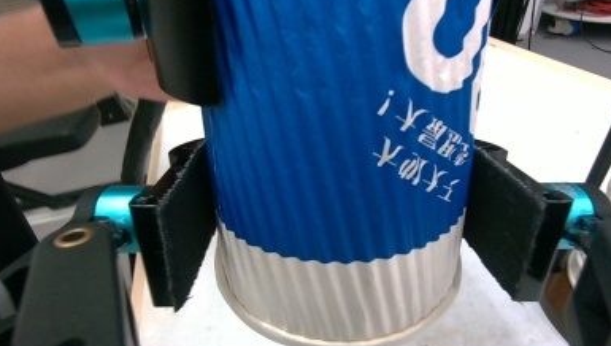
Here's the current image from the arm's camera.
(1) Guess how far the cup at pixel (327,148) is from the lens.
(A) 4.0cm
(B) 6.9cm
Solution: B
(2) Compute the depth of the spot at pixel (73,180) in camera coordinates.
(A) 742.8cm
(B) 341.3cm
(C) 156.8cm
(D) 72.0cm
Solution: C
(3) If you measured straight from the cup at pixel (327,148) to the spot at pixel (591,302) with a ruler, what would you get?
(A) 13.3cm
(B) 9.0cm
(C) 6.1cm
(D) 4.2cm
Solution: C
(4) Tell me how far into the scene the spot at pixel (283,38) sits, measured from the camera.
(A) 6.2cm
(B) 20.2cm
(C) 36.4cm
(D) 11.2cm
Solution: A
(5) Quick one: the spot at pixel (3,200) nearer the lens than the spot at pixel (368,110)?
(A) Yes
(B) No
Solution: B
(6) Report the depth value at the spot at pixel (326,181).
(A) 4.0cm
(B) 2.2cm
(C) 7.2cm
Solution: C
